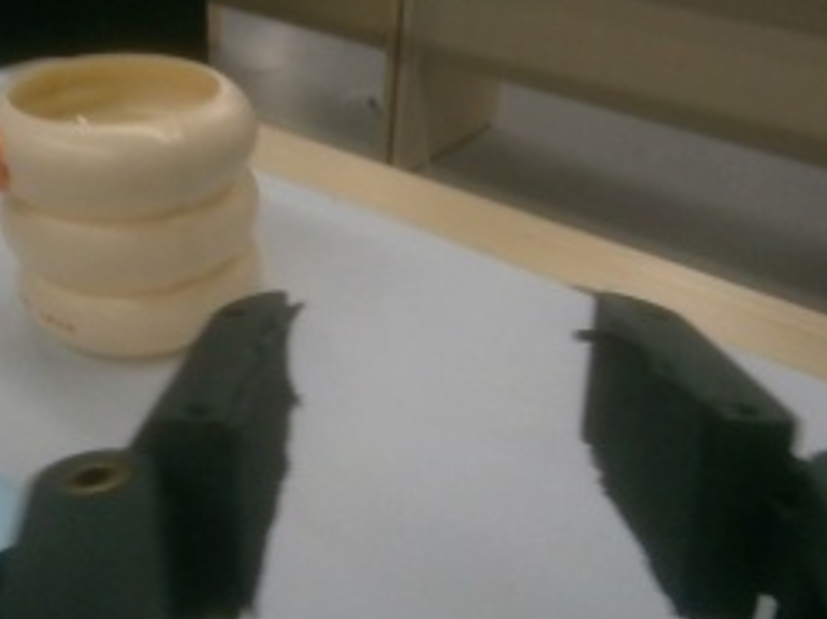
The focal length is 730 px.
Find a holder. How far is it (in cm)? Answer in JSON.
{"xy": [126, 206], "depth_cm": 25.7}
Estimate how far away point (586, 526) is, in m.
0.245
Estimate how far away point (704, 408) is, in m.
0.071
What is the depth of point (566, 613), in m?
0.218
